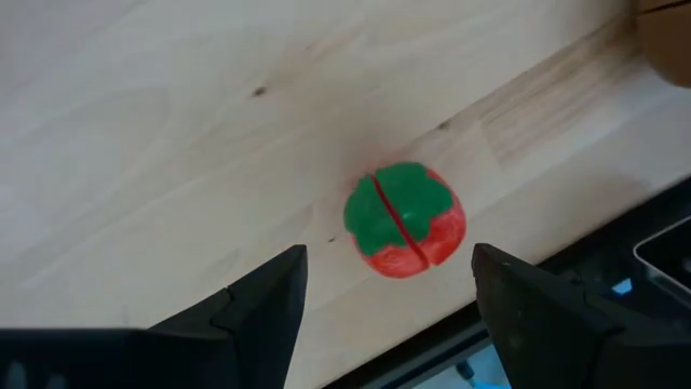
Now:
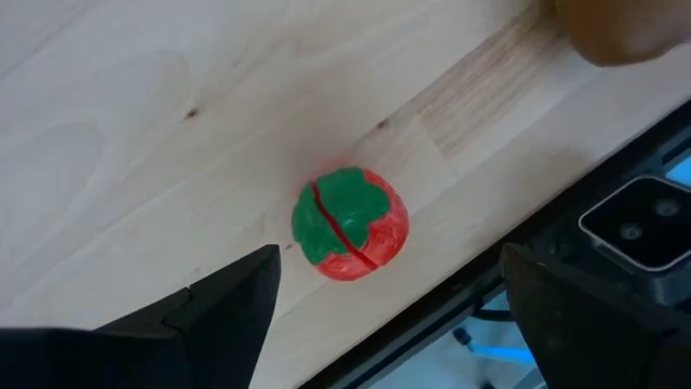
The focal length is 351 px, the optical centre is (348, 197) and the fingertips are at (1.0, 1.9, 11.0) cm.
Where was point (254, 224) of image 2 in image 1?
[301, 212]
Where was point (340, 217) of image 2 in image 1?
[400, 209]
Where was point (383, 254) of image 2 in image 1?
[440, 253]
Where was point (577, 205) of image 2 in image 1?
[630, 234]
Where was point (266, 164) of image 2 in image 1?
[322, 152]
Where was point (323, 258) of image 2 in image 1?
[378, 249]
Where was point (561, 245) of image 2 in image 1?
[611, 274]
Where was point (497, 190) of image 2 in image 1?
[549, 207]
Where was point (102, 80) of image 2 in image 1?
[179, 50]
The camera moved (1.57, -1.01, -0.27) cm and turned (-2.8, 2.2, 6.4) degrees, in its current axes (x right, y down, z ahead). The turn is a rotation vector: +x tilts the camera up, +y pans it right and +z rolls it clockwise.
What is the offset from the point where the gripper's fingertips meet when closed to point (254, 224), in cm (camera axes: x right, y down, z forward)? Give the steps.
In image 1: (301, 212)
Lens distortion: small
Corrected for the turn = (301, 212) rotated by (2.8, -2.2, -6.4) degrees = (288, 201)
Parallax in x = 288 - 254 = 34 px
Pixels from centre = 288 - 348 = -60 px
Depth = (focal length * move right - pixels from centre * move ahead) / parallax = (351 * 1.57 - (-60) * (-0.27)) / 34 = (551.07 - 16.2) / 34 = 534.87 / 34 = 15.7 cm
Right of the camera = (x - centre x) * depth / focal length = (254 - 348) * 15.7 / 351 = -4.2 cm
Down from the camera = (y - centre y) * depth / focal length = (224 - 197) * 15.7 / 351 = 1.2 cm
Offset = (right, down, depth) - fingertips = (-4.2, 1.2, 15.7) - (1.0, 1.9, 11.0) = (-5.2, -0.7, 4.7) cm
Between the fingers? no
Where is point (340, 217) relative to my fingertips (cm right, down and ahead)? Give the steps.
In image 1: (400, 209)
Lens distortion: small
Corrected for the turn = (400, 209) rotated by (2.8, -2.2, -6.4) degrees = (386, 187)
Parallax in x = 386 - 340 = 46 px
Pixels from centre = 386 - 348 = 38 px
Depth = (focal length * move right - pixels from centre * move ahead) / parallax = (351 * 1.57 - 38 * (-0.27)) / 46 = (551.07 - (-10.26)) / 46 = 561.33 / 46 = 12.2 cm
Right of the camera = (x - centre x) * depth / focal length = (340 - 348) * 12.2 / 351 = -0.3 cm
Down from the camera = (y - centre y) * depth / focal length = (217 - 197) * 12.2 / 351 = 0.7 cm
Offset = (right, down, depth) - fingertips = (-0.3, 0.7, 12.2) - (1.0, 1.9, 11.0) = (-1.3, -1.2, 1.2) cm
Between the fingers? no
